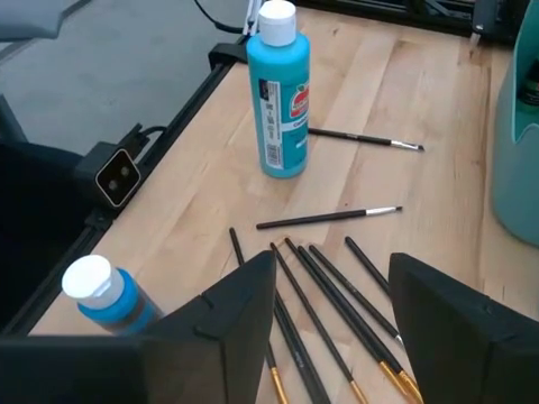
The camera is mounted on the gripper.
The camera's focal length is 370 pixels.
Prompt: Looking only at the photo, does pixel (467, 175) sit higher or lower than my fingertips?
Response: In the photo, pixel (467, 175) appears higher than the fingertips.

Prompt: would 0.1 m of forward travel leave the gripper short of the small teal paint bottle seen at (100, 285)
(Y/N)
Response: N

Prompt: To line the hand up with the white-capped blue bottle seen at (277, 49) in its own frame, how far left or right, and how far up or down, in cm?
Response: Shift 3.2 cm to the left and 6.9 cm up.

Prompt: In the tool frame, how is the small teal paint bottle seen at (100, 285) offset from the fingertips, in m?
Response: The hand-frame displacement from the fingertips to the small teal paint bottle seen at (100, 285) is 0.127 m to the left, 0.059 m down and 0.079 m forward.

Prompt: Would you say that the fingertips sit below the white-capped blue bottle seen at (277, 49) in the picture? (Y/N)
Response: Y.

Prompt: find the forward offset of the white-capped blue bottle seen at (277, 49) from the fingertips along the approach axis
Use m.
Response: 0.199 m from the fingertips.

